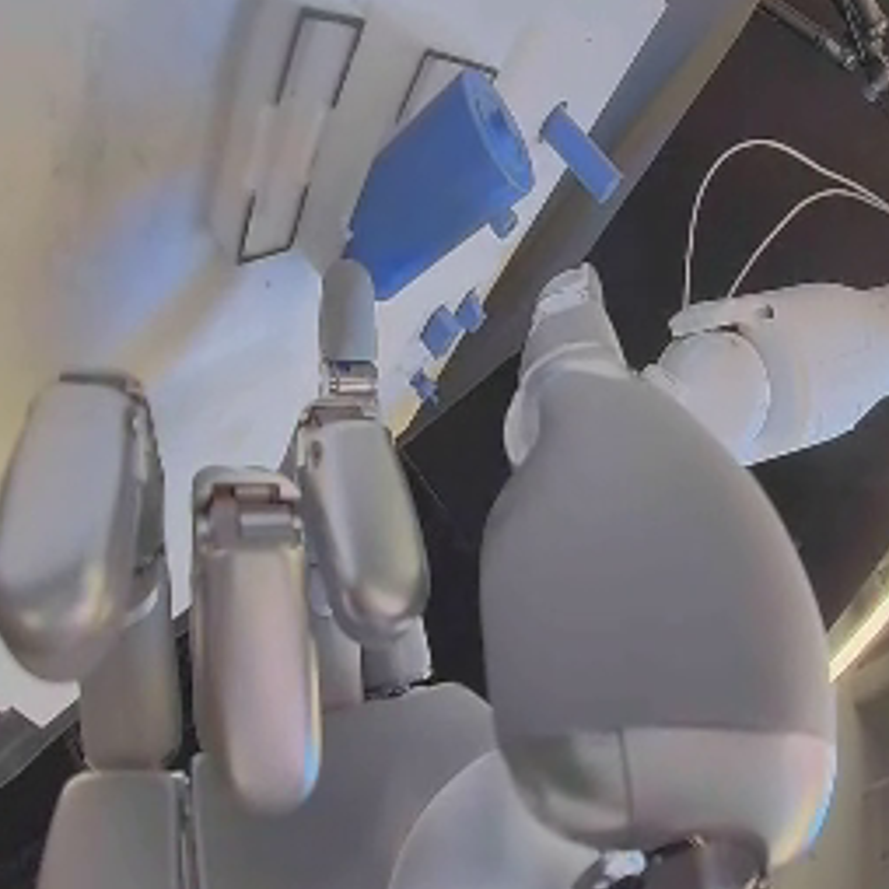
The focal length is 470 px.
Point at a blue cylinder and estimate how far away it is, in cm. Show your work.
Position in the image: (460, 169)
Endpoints: (393, 142), (472, 231)
Apparent size = √((472 - 393)² + (231 - 142)²) = 119 px
Actual size ≈ 3.0 cm
Distance from the camera = focal length × actual size / apparent size = 470 × 3.0 / 119 = 11.8 cm
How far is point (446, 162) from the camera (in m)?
0.118
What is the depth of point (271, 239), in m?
0.119
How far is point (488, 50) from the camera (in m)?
0.151
